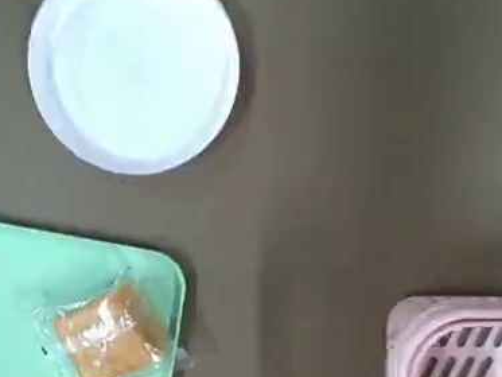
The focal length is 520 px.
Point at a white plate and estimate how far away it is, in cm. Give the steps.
Position in the image: (132, 59)
Edge pixels: (28, 63), (238, 63)
Apparent size = 238 - 28 = 210 px
Actual size ≈ 18.6 cm
Distance = focal length * actual size / apparent size = 520 * 18.6 / 210 = 46.1 cm
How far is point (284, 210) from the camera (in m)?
0.49
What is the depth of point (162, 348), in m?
0.49
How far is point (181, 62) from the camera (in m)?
0.47
